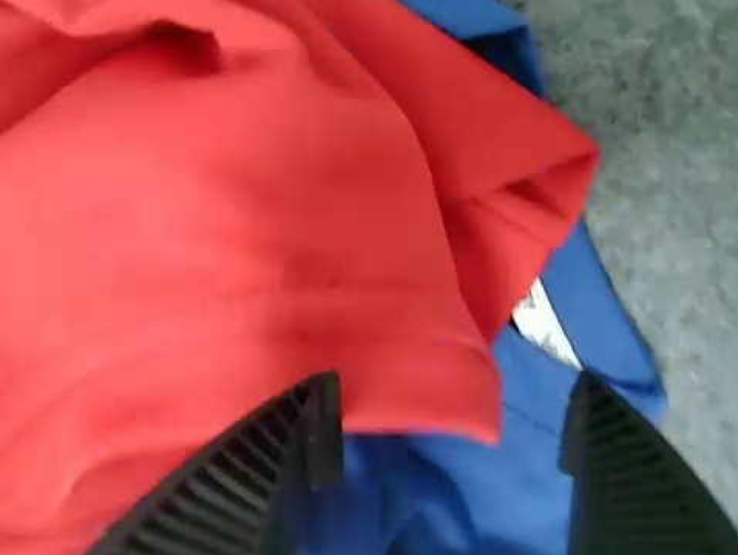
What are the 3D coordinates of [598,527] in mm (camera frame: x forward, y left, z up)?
(88, -29, -32)

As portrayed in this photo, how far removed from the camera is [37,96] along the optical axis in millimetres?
136

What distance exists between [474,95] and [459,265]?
4.0 centimetres

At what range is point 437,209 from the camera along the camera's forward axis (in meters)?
0.14

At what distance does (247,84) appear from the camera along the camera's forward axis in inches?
4.61

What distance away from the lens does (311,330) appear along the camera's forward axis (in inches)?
4.86

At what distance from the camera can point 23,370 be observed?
0.13 meters

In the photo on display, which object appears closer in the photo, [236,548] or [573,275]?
[236,548]

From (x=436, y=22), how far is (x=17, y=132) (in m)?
0.09

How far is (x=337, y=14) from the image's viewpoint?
14.5cm

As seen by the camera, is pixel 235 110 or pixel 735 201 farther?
pixel 735 201

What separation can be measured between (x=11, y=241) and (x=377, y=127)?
6.8cm

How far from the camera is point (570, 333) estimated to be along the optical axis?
18.5cm

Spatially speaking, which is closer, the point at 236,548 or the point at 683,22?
the point at 236,548

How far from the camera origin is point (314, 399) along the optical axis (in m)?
0.12

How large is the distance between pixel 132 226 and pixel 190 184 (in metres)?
0.01

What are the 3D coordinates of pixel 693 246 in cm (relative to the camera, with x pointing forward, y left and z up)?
(17.8, -8.4, 0.8)
